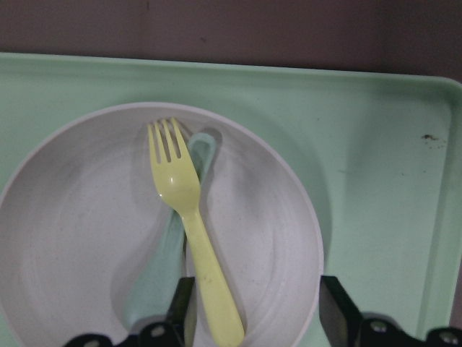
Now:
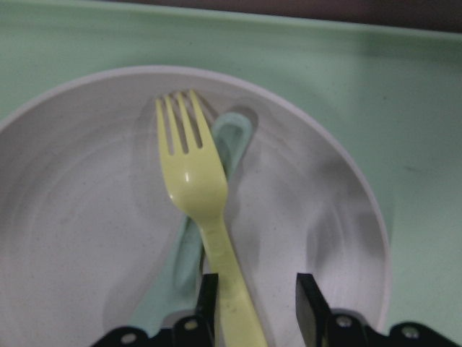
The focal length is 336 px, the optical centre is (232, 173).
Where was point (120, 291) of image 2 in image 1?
[123, 269]
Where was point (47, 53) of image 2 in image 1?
[70, 93]
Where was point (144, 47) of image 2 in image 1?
[139, 87]
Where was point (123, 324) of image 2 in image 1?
[125, 295]
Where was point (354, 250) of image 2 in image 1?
[302, 235]
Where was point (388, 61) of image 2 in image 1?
[318, 93]
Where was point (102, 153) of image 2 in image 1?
[110, 164]
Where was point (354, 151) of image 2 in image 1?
[296, 159]
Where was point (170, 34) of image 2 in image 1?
[158, 78]
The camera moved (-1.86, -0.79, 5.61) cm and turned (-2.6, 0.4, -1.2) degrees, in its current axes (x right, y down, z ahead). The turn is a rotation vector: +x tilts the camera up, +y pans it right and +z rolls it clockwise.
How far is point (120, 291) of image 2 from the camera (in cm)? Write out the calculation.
In image 1: (123, 269)
Lens distortion: small
Without the rotation = (123, 269) rotated by (2.6, -0.4, 1.2) degrees = (120, 251)
Shift in y = 251 − 291 = -40 px
Pixels from centre = 251 − 173 = 78 px
Depth = (focal length × move down − pixels from centre × move ahead) / shift = (336 × (-0.79) − 78 × 5.61) / (-40) = (-265.44 − 437.58) / (-40) = -703.02 / (-40) = 17.6 cm
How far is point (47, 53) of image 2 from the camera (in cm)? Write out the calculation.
In image 1: (70, 93)
Lens distortion: small
Without the rotation = (70, 93) rotated by (2.6, -0.4, 1.2) degrees = (67, 73)
Shift in x = 67 − 47 = 20 px
Pixels from centre = 67 − 232 = -165 px
Depth = (focal length × move right − pixels from centre × move ahead) / shift = (336 × (-1.86) − (-165) × 5.61) / 20 = (-624.96 − (-925.65)) / 20 = 300.69 / 20 = 15.0 cm
